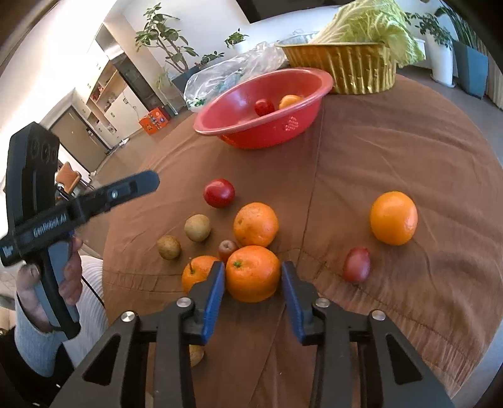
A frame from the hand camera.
With a barrier placed midway between the small orange at (393, 213) and the red tomato at (219, 193), which side of it in the image, right or left, would the arm reach to grab the red tomato at (219, 193)?
Left.
Which would a lidar pulse from the camera bounce back from later: the small orange at (393, 213) or the red tomato at (219, 193)?
The red tomato.
Suppose a fan blew on the small orange at (393, 213) from the side that faces away from the centre of the picture. Which way would it get pushed, left or right?
Left.
Flicking between left and right images of a stereo camera here, which would appear to jump more: the small orange at (393, 213) or the red tomato at (219, 193)?
The small orange.
